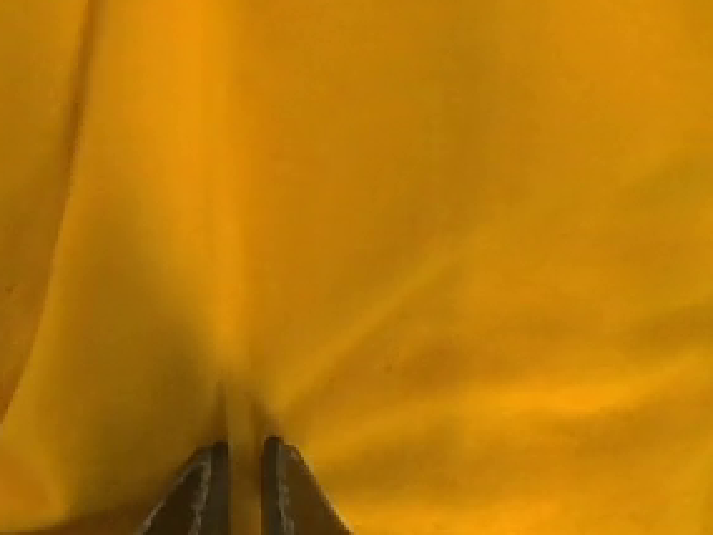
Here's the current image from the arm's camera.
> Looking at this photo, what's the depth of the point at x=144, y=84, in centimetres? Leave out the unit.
12.0
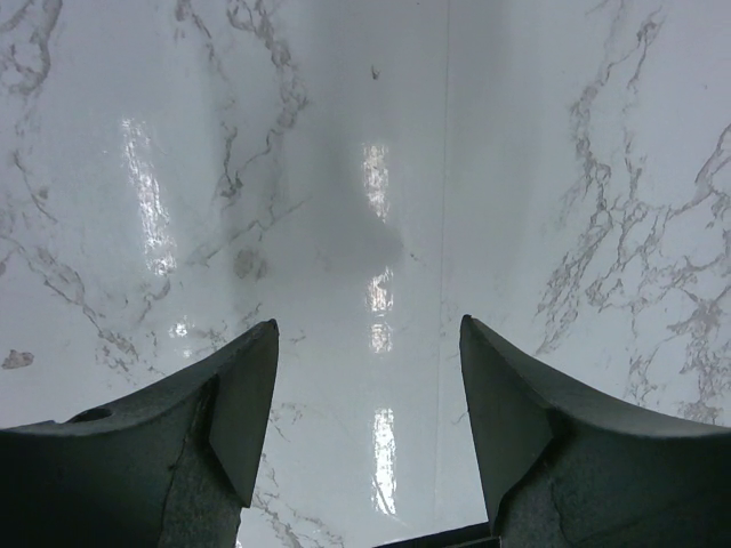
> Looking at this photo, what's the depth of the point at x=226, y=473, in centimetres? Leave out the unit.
9.7
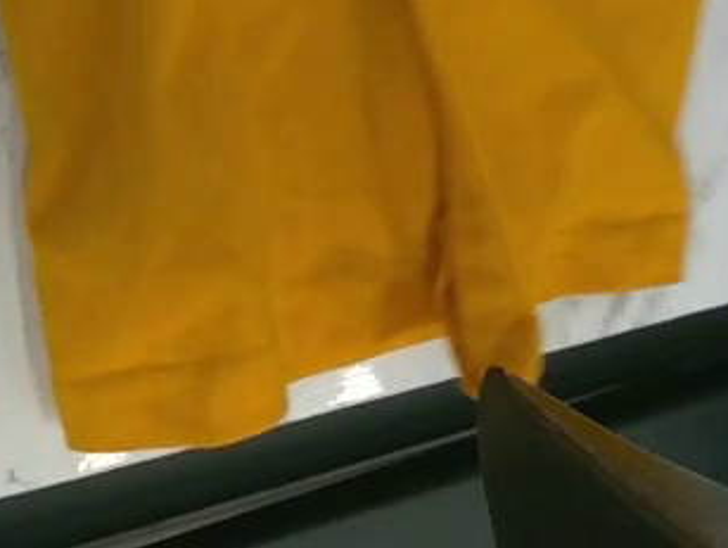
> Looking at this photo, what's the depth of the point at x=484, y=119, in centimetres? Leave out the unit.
23.1
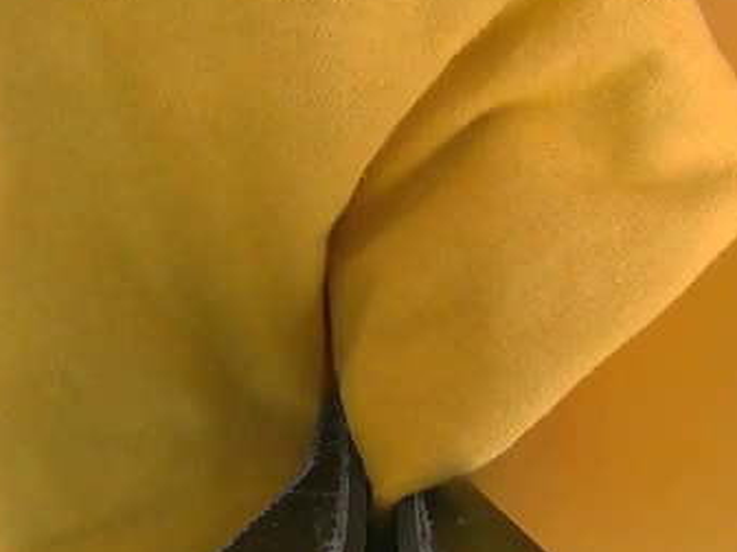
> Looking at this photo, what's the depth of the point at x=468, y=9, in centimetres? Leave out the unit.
11.1
